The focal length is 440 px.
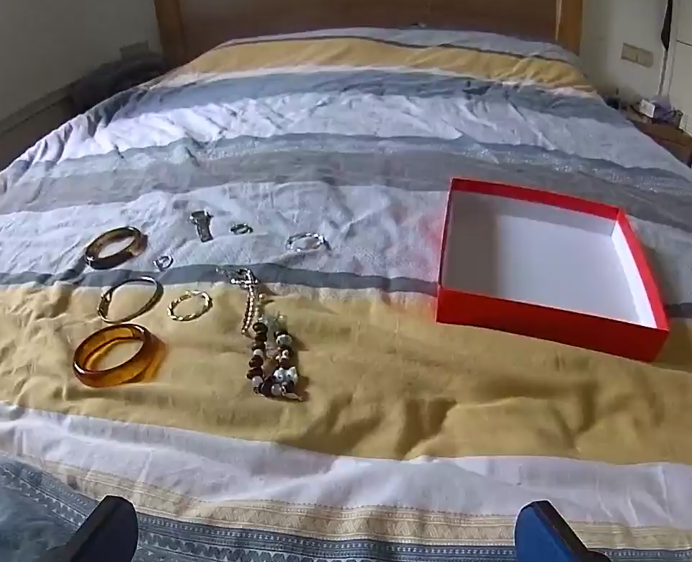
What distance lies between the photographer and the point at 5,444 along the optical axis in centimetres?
26.4

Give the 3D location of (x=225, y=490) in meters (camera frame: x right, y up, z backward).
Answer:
(-0.073, -0.125, -0.241)

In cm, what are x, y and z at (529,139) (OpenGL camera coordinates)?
(34.1, 28.1, -76.2)

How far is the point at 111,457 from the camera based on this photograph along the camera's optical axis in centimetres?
24.9

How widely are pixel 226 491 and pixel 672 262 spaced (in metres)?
0.52

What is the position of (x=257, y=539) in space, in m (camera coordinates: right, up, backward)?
(-0.048, -0.138, -0.207)

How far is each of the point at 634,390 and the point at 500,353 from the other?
0.11m

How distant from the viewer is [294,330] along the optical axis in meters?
0.35

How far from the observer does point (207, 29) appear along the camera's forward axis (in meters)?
1.74

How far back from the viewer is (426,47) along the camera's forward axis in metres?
1.41

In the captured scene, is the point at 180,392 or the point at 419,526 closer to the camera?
the point at 419,526

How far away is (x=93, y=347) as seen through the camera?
34.2 centimetres

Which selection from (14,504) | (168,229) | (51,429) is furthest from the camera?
(168,229)

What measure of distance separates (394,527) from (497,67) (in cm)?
152.1

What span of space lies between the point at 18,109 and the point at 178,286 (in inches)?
70.04

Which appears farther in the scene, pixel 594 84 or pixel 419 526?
pixel 594 84

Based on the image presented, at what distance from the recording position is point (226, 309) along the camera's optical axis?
37.8cm

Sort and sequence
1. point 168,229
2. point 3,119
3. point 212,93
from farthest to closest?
point 3,119 > point 212,93 > point 168,229

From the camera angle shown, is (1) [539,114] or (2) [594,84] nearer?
(1) [539,114]

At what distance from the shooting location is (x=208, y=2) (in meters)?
1.67

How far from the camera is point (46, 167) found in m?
0.83

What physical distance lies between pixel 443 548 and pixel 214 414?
17.4cm

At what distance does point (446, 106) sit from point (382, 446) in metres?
0.86
